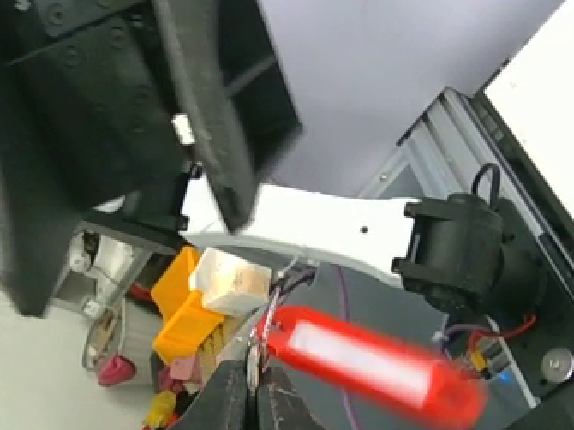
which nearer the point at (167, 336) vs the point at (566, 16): The point at (566, 16).
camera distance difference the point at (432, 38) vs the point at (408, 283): 23.0cm.
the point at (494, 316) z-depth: 59.8cm.
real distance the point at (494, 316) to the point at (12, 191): 51.4cm.
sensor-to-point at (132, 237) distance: 56.7cm.
